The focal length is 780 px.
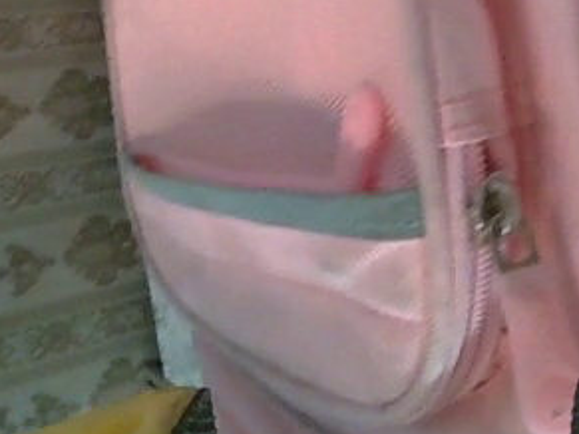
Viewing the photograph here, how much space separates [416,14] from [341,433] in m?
0.12

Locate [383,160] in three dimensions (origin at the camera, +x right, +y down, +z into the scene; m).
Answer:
(0.019, -0.012, 0.159)

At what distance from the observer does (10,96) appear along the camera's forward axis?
28.30 inches

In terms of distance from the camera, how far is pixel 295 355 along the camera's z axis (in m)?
0.22

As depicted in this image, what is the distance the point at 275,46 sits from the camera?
0.20 metres

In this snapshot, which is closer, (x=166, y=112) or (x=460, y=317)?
(x=460, y=317)

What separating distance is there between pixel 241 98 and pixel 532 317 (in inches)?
4.52

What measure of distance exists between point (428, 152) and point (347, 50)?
1.43 inches

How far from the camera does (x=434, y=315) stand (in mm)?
151

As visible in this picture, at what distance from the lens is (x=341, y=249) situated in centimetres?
17.6

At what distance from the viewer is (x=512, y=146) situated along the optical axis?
0.14 m

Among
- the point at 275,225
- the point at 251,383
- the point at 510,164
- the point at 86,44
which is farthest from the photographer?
the point at 86,44

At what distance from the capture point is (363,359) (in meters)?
0.18

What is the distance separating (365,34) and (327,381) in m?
0.09

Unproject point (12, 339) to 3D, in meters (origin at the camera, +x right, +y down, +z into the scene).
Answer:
(-0.244, 0.107, 0.744)

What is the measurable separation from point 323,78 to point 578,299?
0.08 meters

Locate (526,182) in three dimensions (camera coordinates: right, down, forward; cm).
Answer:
(4.6, -0.7, 14.7)

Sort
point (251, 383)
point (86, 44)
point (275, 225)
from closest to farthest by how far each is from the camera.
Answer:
1. point (275, 225)
2. point (251, 383)
3. point (86, 44)

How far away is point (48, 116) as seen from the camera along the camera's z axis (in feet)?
2.42

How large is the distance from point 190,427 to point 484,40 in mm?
91

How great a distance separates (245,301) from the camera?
23.7cm
